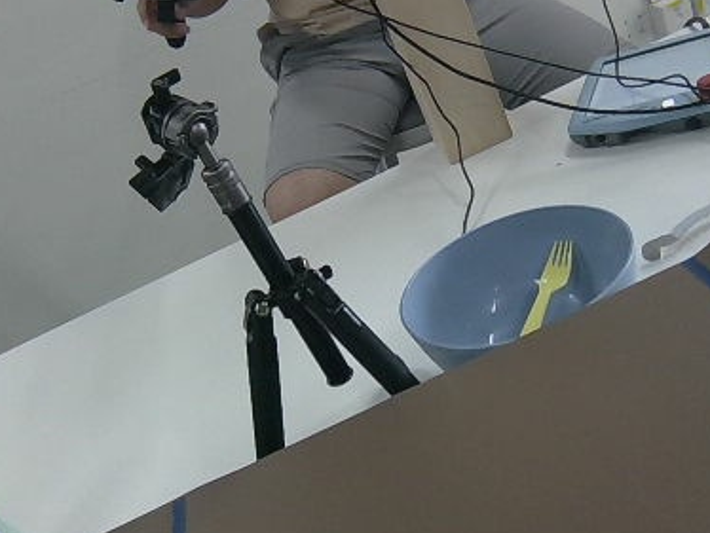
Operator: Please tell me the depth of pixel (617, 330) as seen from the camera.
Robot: 57.4 centimetres.
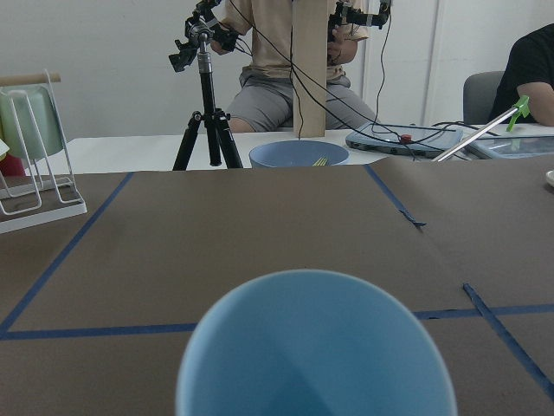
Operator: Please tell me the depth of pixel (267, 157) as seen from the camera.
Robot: 83.4 centimetres.
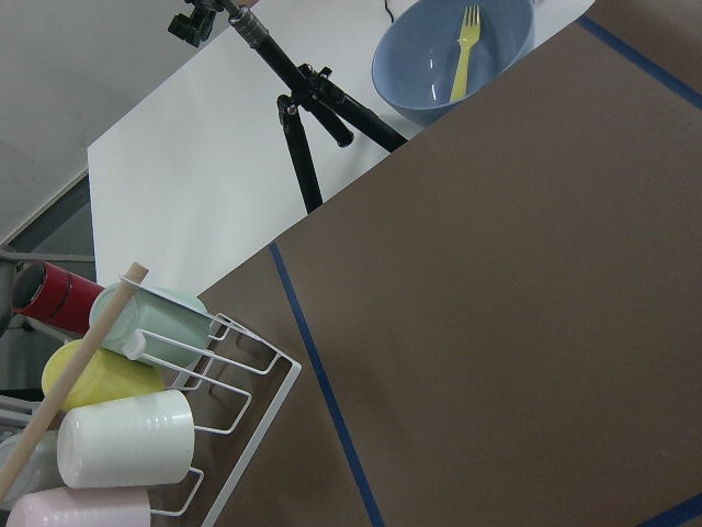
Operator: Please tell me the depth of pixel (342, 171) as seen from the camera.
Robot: 68.5 centimetres.
